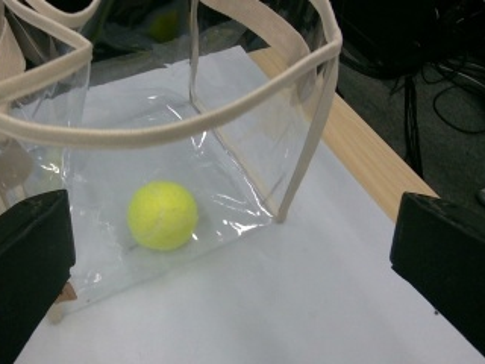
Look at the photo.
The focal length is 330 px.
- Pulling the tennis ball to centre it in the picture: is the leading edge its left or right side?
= right
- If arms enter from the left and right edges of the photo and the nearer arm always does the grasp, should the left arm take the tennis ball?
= yes
